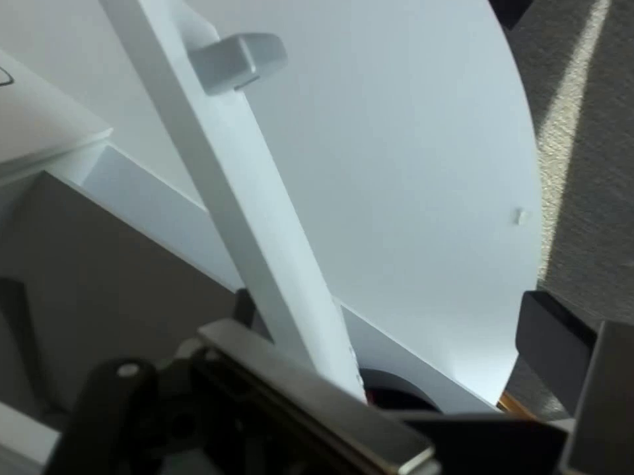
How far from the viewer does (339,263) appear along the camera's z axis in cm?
48.4

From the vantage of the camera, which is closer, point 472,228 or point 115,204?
point 115,204

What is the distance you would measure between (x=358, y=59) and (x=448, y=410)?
1.149 feet

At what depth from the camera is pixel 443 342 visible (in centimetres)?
53.9

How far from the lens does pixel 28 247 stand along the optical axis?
322mm

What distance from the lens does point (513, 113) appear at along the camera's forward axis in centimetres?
47.9

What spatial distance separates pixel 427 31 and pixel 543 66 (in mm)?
883

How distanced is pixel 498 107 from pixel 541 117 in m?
0.85

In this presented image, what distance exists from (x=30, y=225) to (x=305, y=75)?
0.26m

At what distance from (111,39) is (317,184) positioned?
0.717 feet

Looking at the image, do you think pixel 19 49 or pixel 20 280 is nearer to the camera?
pixel 20 280

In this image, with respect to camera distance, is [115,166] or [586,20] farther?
[586,20]

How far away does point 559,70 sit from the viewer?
3.865ft

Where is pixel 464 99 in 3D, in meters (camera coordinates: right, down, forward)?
(0.139, -0.130, 0.463)

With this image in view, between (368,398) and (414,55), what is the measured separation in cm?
31.0

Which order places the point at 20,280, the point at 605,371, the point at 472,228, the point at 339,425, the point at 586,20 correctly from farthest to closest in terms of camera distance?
the point at 586,20
the point at 472,228
the point at 20,280
the point at 605,371
the point at 339,425

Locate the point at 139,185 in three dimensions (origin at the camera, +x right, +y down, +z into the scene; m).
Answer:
(-0.153, -0.044, 0.410)

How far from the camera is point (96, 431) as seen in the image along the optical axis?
8.1cm

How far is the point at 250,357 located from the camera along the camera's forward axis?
101mm

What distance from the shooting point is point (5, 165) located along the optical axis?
0.819 feet

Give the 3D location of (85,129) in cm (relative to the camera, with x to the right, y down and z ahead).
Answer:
(-17.0, -7.9, 35.1)

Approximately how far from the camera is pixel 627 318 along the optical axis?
1.41 meters

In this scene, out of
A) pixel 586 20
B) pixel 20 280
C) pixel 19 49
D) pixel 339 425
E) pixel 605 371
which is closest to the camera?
pixel 339 425
